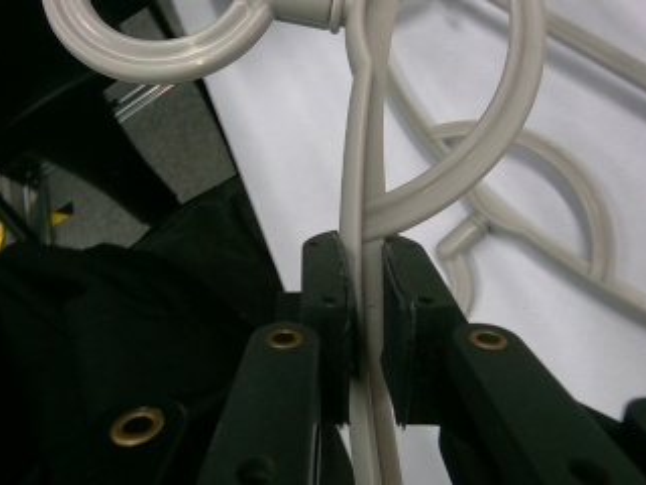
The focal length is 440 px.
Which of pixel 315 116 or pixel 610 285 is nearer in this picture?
pixel 610 285

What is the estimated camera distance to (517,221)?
0.731 feet

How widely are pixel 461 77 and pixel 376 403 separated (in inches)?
9.03

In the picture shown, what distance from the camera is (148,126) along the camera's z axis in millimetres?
1311

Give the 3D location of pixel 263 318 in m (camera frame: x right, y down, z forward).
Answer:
(-0.050, 0.063, 0.366)

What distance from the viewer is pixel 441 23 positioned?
0.281m

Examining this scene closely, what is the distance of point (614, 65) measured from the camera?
22.6 centimetres

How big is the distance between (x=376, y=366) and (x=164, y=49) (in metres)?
0.088

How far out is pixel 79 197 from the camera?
53.72 inches

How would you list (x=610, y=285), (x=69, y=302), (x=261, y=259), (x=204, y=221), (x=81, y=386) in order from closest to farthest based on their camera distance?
(x=610, y=285)
(x=81, y=386)
(x=69, y=302)
(x=261, y=259)
(x=204, y=221)

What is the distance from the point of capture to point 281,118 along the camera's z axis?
0.991 feet

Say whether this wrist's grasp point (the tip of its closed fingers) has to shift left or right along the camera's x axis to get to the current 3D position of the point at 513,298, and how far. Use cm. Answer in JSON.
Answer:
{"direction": "right", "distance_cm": 8.6}

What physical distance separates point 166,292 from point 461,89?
249 millimetres

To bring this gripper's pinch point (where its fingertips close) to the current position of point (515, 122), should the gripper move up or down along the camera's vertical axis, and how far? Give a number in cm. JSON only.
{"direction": "up", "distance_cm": 3.2}

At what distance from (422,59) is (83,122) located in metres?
0.342

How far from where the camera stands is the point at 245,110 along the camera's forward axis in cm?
31.6

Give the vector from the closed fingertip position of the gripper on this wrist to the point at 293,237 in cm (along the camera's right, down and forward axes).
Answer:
(-2.6, -0.9, 15.6)

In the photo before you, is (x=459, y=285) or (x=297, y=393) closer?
(x=297, y=393)

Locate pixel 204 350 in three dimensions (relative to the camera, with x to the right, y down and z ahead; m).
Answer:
(-0.081, 0.074, 0.300)

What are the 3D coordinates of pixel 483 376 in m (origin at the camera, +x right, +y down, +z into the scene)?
(0.022, 0.018, 0.060)

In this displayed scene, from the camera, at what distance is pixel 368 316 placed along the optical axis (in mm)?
91

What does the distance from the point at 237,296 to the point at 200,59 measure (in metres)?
0.294

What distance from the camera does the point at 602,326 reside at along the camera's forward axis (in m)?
0.199

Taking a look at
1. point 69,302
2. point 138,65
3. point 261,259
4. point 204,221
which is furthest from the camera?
point 204,221

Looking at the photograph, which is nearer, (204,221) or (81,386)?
(81,386)

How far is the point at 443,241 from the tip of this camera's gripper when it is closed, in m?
0.129

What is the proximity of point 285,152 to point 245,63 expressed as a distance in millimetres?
92
